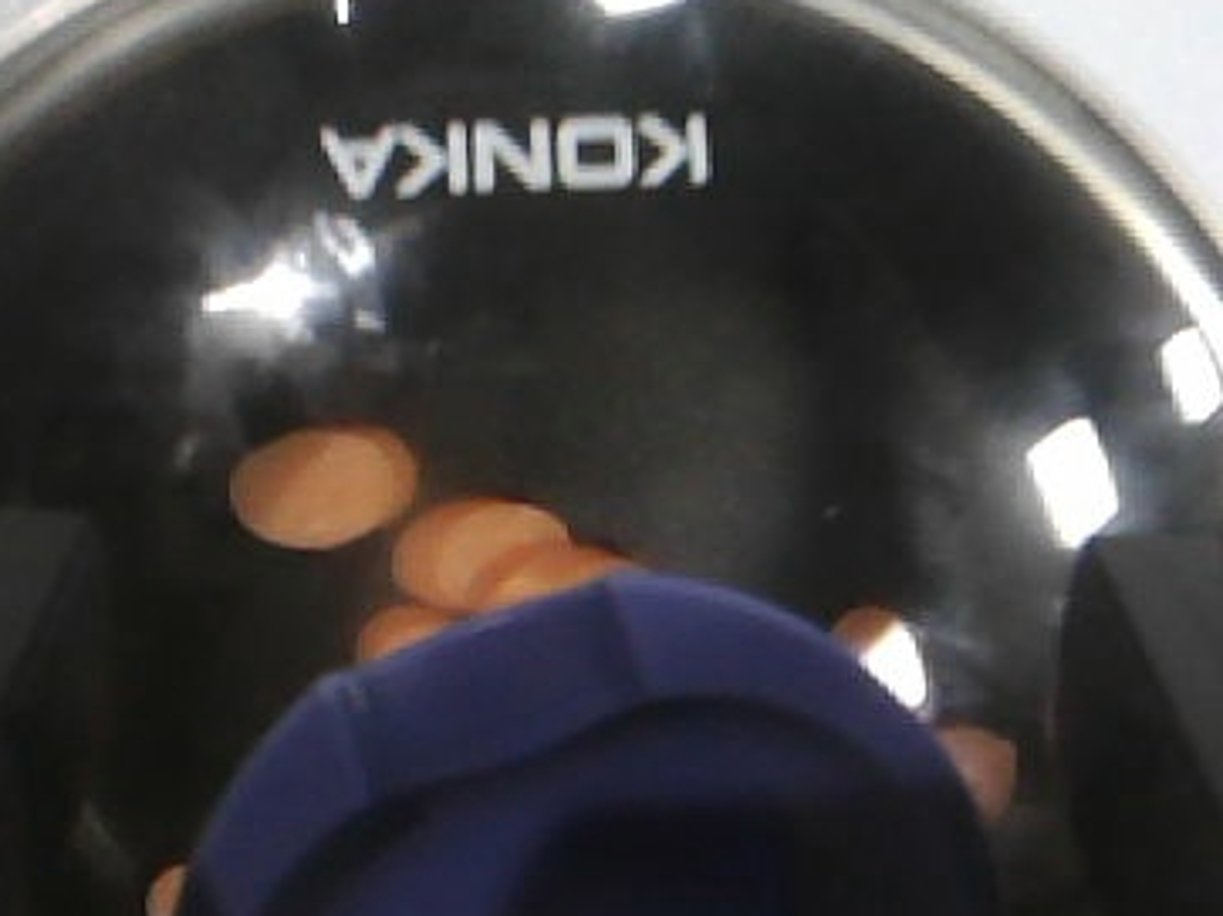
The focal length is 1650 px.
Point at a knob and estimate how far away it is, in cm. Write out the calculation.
Position in the image: (596, 873)
Opposite edges: (194, 856), (991, 856)
Apparent size = 991 - 194 = 797 px
Real size: about 4.3 cm
Depth = focal length * real size / apparent size = 1650 * 4.3 / 797 = 8.9 cm
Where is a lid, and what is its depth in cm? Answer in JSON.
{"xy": [511, 265], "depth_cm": 23.4}
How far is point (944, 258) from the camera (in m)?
0.237
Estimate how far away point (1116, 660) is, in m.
0.097
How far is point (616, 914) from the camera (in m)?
0.089
